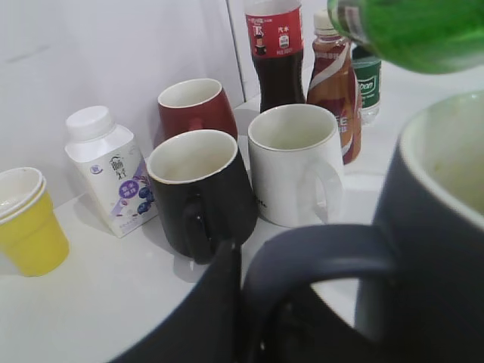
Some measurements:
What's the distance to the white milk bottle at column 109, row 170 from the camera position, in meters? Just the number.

0.350

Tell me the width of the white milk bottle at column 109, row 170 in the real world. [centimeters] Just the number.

5.7

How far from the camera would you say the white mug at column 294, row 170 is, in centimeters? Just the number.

31.8

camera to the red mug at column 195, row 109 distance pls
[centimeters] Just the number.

42.1

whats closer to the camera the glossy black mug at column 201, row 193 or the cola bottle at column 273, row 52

glossy black mug

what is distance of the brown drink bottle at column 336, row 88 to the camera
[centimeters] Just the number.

38.4

